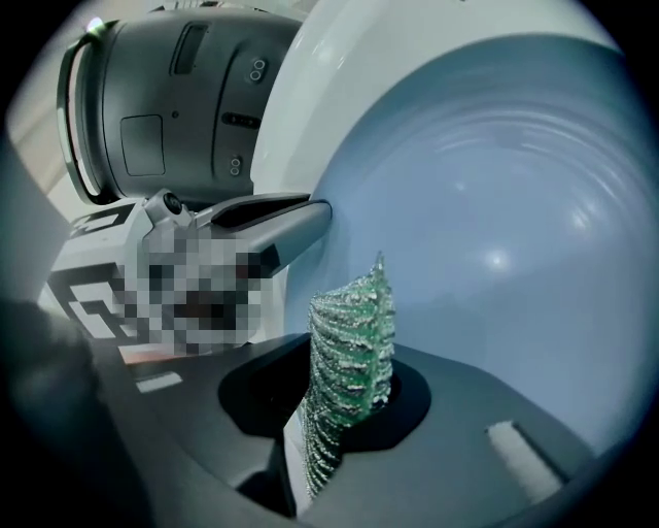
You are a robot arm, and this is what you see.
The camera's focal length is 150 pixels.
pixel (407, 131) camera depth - 7.3 cm
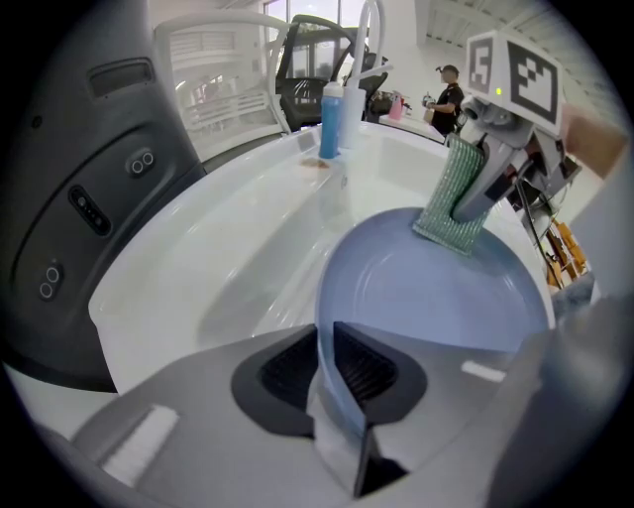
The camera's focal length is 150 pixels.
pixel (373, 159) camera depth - 38.1 cm
